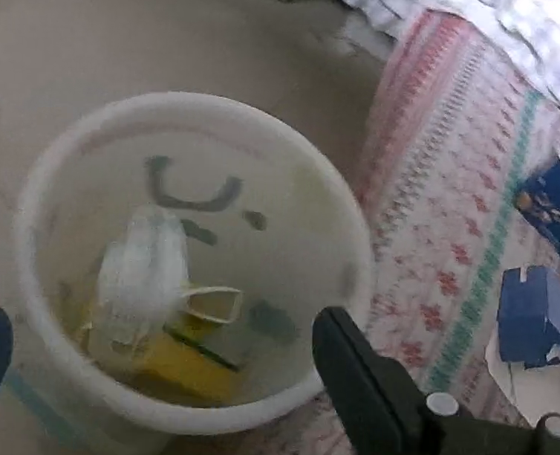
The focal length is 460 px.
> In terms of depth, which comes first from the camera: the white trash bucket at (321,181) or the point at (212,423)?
point at (212,423)
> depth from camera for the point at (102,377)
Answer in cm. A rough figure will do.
17
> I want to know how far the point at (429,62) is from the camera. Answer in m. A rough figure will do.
0.38
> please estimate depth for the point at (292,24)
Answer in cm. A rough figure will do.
86
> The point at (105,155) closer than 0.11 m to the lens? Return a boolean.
False
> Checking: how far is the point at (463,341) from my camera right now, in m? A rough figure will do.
0.25
